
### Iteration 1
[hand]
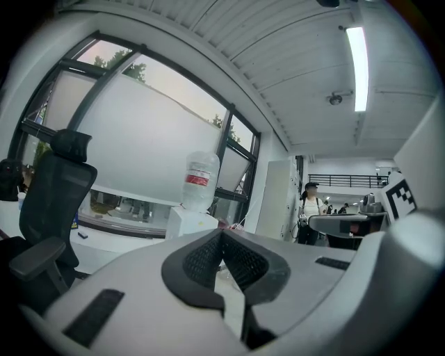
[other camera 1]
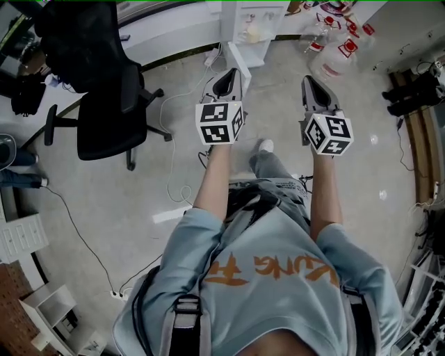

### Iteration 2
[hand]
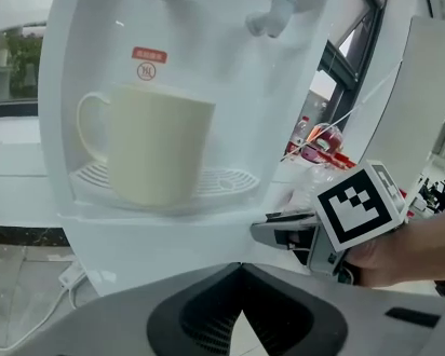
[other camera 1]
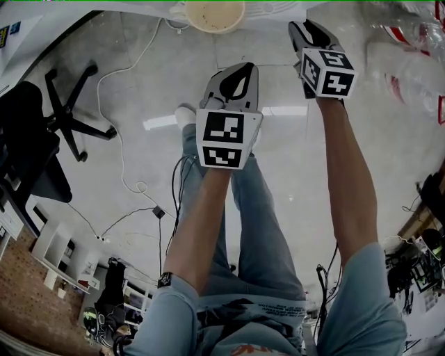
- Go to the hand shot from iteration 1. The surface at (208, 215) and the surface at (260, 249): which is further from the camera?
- The surface at (208, 215).
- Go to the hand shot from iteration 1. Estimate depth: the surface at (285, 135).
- 228.1 cm.
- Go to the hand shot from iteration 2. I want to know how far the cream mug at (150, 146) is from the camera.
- 10.4 cm.
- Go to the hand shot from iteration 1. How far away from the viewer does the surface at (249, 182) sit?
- 195.6 cm.
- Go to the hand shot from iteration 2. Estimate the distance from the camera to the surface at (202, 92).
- 17.8 cm.
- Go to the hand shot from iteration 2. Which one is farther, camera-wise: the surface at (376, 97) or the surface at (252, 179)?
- The surface at (376, 97).
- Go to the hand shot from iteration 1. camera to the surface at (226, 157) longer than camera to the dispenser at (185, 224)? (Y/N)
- Y.
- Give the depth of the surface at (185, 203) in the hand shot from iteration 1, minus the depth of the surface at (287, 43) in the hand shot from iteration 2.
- 55.0 cm.
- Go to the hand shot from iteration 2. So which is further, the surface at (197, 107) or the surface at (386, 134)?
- The surface at (386, 134).
